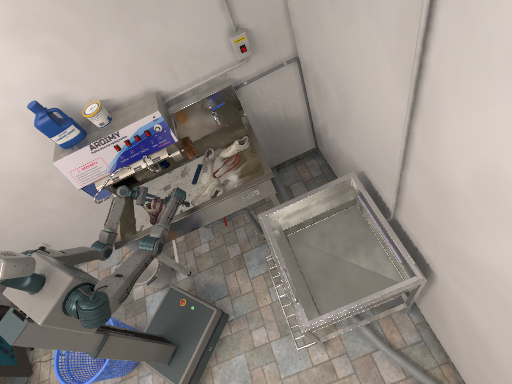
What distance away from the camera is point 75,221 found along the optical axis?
97.64 inches

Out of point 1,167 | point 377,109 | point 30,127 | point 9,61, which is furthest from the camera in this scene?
point 1,167

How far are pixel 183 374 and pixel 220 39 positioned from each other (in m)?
2.014

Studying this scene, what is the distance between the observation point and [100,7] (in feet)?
4.651

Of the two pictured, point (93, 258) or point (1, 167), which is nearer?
point (93, 258)

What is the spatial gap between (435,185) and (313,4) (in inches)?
36.08

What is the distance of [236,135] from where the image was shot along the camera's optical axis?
7.085 ft

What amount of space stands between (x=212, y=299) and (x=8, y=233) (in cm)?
166.9

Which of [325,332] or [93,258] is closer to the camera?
[93,258]

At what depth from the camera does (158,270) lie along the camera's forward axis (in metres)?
2.350

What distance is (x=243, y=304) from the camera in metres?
2.248

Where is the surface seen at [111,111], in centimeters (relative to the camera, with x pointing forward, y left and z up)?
(183.5, 87.7, 48.8)

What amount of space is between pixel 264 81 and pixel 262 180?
721 millimetres

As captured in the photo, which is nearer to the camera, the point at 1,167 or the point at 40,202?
the point at 1,167

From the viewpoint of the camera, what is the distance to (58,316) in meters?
1.125

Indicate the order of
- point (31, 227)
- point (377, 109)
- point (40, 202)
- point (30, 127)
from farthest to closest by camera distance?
1. point (31, 227)
2. point (40, 202)
3. point (30, 127)
4. point (377, 109)

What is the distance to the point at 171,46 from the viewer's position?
5.416 ft

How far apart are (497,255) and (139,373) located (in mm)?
2363

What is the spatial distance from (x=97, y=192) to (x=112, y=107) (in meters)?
0.517

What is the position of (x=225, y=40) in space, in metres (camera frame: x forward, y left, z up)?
(1.716, 0.173, 0.859)

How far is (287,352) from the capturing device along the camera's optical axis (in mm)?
2000

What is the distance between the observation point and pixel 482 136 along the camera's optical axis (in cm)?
68.5

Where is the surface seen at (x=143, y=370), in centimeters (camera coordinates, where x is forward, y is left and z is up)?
(222.3, 82.7, -131.2)
